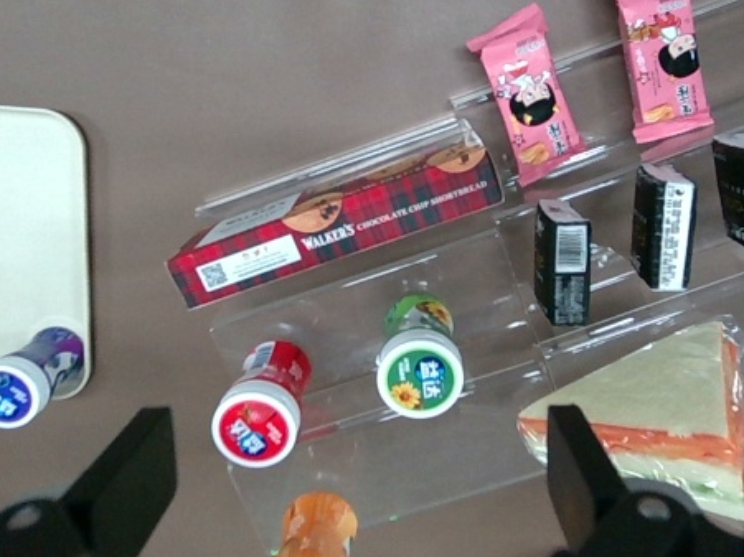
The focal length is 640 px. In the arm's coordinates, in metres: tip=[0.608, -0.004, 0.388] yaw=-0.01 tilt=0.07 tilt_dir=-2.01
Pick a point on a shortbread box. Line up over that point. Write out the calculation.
Shortbread box: pixel (337, 224)
Where the gripper would land: (405, 193)
Gap right in the image ~ -0.047 m
Gap up in the image ~ -0.021 m
Image right, in the arm's axes = (cos(yaw), sin(yaw)) = (cos(-0.01), sin(-0.01)) = (1.000, -0.010)
Image up, in the arm's axes = (-sin(yaw), cos(yaw)) = (0.010, 1.000)
Move = gap right * image right + gap up * image up = -0.047 * (1.000, -0.010) + (-0.021) * (0.010, 1.000) = (-0.047, -0.021) m
Target = tip + move = (0.608, -0.004) + (-0.047, -0.021) = (0.561, -0.025) m
Distance to move = sqrt((-0.047)**2 + (-0.021)**2) = 0.051 m
Lined up before moving (within 0.02 m)? 0.051 >= 0.02, so no
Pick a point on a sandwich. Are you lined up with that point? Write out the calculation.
Sandwich: pixel (667, 419)
Where the gripper would land: (405, 193)
Gap right in the image ~ 0.146 m
Gap up in the image ~ -0.110 m
Image right, in the arm's axes = (cos(yaw), sin(yaw)) = (cos(-0.01), sin(-0.01)) = (1.000, -0.010)
Image up, in the arm's axes = (-sin(yaw), cos(yaw)) = (0.010, 1.000)
Move = gap right * image right + gap up * image up = 0.146 * (1.000, -0.010) + (-0.110) * (0.010, 1.000) = (0.145, -0.111) m
Target = tip + move = (0.608, -0.004) + (0.145, -0.111) = (0.753, -0.115) m
Distance to move = sqrt(0.145**2 + (-0.111)**2) = 0.183 m
Lined up (within 0.02 m)? 0.183 >= 0.02, so no
